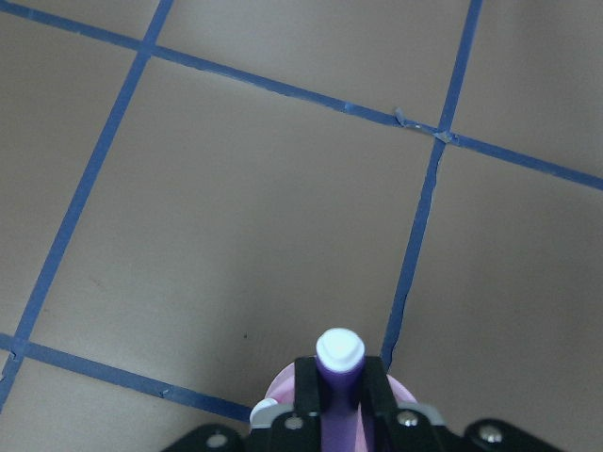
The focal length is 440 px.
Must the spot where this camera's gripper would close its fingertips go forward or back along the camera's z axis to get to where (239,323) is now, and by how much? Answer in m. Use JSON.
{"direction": "forward", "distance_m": 0.148}

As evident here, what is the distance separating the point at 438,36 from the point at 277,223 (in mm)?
212

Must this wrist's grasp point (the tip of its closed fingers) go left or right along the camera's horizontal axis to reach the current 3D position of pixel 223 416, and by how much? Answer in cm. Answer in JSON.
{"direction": "left", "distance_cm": 6.7}

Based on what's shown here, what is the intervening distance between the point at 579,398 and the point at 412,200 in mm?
186

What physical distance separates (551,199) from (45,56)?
16.30 inches

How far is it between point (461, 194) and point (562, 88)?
13.5cm

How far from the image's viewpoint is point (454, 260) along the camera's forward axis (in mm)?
328

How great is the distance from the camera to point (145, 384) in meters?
0.295

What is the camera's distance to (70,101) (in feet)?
1.104

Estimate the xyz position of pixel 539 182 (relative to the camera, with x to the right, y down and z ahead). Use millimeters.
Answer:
(187, -36, 346)

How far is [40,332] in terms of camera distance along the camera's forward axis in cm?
29.9

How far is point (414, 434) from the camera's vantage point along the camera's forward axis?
107 millimetres

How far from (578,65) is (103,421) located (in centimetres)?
46.2

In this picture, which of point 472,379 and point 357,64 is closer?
point 472,379

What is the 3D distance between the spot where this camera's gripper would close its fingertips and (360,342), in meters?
0.032

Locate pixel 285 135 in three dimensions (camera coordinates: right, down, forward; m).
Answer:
(-0.014, -0.072, 0.341)

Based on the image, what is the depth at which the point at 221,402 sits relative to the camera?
0.296 metres

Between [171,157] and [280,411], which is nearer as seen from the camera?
[280,411]

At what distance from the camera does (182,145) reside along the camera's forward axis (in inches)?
13.16

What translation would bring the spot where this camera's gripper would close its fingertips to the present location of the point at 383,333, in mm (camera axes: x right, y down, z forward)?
(45, 19, 153)

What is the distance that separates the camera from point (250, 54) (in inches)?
13.96

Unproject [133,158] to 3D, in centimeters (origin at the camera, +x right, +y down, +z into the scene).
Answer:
(-12.9, -5.2, 33.0)

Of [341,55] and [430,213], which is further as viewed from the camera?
[341,55]

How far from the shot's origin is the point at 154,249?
0.316m

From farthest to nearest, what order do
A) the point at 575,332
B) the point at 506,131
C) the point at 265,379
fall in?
the point at 506,131 → the point at 575,332 → the point at 265,379

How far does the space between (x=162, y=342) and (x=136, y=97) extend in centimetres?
18.8

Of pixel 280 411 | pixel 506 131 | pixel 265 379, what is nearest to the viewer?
pixel 280 411
